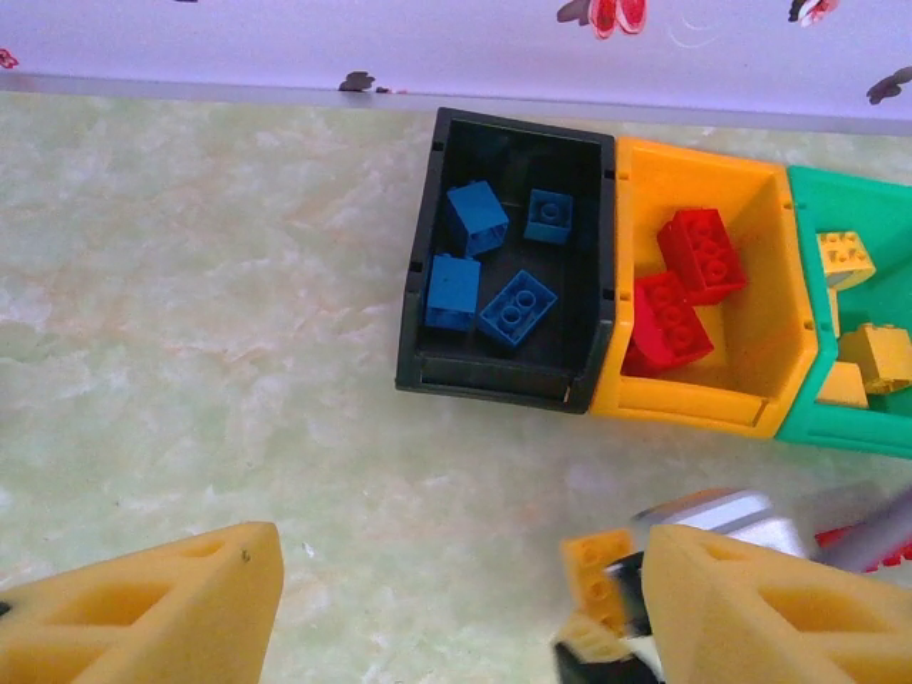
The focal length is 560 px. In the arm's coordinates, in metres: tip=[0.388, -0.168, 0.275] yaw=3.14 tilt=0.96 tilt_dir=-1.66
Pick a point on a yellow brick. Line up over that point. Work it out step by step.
Yellow brick: at (847, 262)
Spot straight below the gripper: (407, 582)
Gap right in the image ≈ 0.300 m
Gap up in the image ≈ 0.212 m
Image right, in the arm's axes = (cos(yaw), sin(yaw)) = (cos(3.14), sin(3.14)) = (-1.000, 0.002)
Image up, in the arm's axes = (-sin(yaw), cos(yaw)) = (-0.002, -1.000)
Move = gap right × image right + gap up × image up = 0.300 × (-1.000, 0.002) + 0.212 × (-0.002, -1.000) = (-0.300, -0.211) m
New position = tip + move = (0.388, -0.168) + (-0.300, -0.211) = (0.088, -0.379) m
Length of the move = √((-0.300)² + (-0.211)²) = 0.367 m
Lined up before moving (within 0.02 m)? 0.367 ≥ 0.02, so no
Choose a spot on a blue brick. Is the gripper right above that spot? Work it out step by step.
Blue brick: at (520, 305)
Spot straight below the gripper: (407, 582)
Gap right in the image ≈ 0.065 m
Gap up in the image ≈ 0.171 m
Image right, in the arm's axes = (cos(yaw), sin(yaw)) = (cos(3.14), sin(3.14)) = (-1.000, 0.002)
Image up, in the arm's axes = (-sin(yaw), cos(yaw)) = (-0.002, -1.000)
Move = gap right × image right + gap up × image up = 0.065 × (-1.000, 0.002) + 0.171 × (-0.002, -1.000) = (-0.065, -0.171) m
New position = tip + move = (0.388, -0.168) + (-0.065, -0.171) = (0.323, -0.339) m
Length of the move = √((-0.065)² + (-0.171)²) = 0.183 m
Lined up (within 0.02 m)? 0.183 ≥ 0.02, so no
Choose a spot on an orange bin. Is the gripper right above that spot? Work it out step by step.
Orange bin: at (758, 327)
Spot straight below the gripper: (407, 582)
Gap right in the image ≈ 0.221 m
Gap up in the image ≈ 0.157 m
Image right, in the arm's axes = (cos(yaw), sin(yaw)) = (cos(3.14), sin(3.14)) = (-1.000, 0.002)
Image up, in the arm's axes = (-sin(yaw), cos(yaw)) = (-0.002, -1.000)
Move = gap right × image right + gap up × image up = 0.221 × (-1.000, 0.002) + 0.157 × (-0.002, -1.000) = (-0.221, -0.157) m
New position = tip + move = (0.388, -0.168) + (-0.221, -0.157) = (0.167, -0.325) m
Length of the move = √((-0.221)² + (-0.157)²) = 0.271 m
Lined up (within 0.02 m)? 0.271 ≥ 0.02, so no
